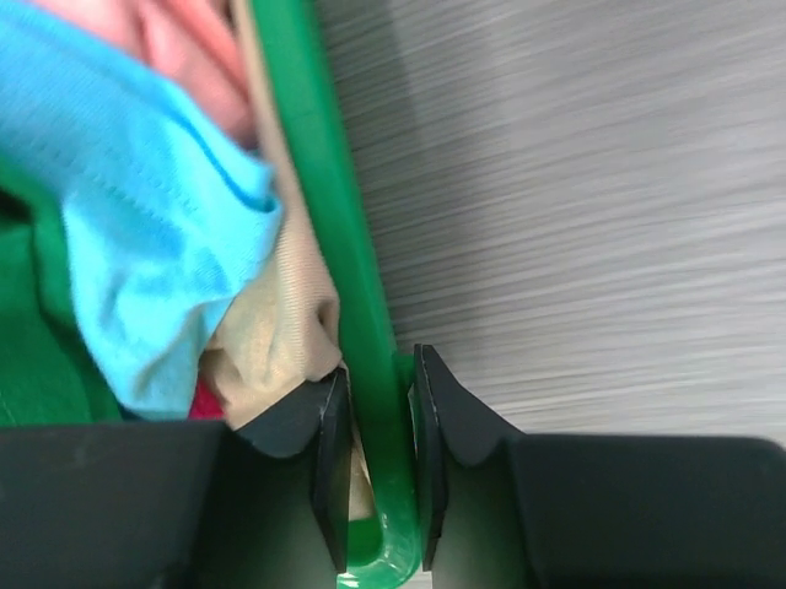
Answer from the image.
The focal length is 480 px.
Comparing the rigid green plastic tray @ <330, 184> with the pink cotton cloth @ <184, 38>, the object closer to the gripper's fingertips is the rigid green plastic tray.
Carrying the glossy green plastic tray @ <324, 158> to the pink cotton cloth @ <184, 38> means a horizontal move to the left in the frame.
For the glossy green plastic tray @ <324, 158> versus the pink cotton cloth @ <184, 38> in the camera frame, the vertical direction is down.
